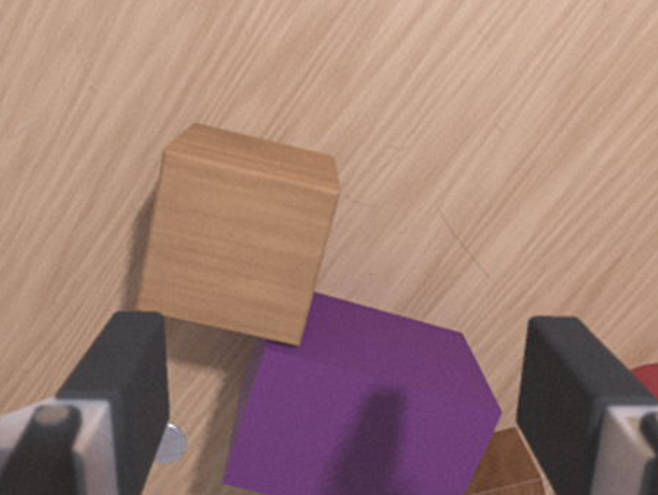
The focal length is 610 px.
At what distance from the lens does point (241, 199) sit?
0.19 m

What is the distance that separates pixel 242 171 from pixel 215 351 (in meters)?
0.11

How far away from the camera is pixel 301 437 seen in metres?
0.22

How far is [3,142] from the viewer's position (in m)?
0.23

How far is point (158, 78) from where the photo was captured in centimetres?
22.7

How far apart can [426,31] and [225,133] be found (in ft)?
0.28

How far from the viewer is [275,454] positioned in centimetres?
21.8

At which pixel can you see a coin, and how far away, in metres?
(171, 444), 0.282 metres

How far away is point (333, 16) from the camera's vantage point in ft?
0.73

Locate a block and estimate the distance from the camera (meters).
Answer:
(238, 232), 0.191 meters

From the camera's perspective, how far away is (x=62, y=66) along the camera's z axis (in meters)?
0.22

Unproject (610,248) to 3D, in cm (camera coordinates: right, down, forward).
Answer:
(11.6, 0.0, 25.7)

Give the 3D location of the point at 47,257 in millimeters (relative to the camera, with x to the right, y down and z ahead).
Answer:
(-118, 4, 250)

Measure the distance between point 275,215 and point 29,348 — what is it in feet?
0.48

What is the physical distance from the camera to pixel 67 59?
0.22 metres

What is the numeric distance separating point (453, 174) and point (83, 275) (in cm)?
15.8
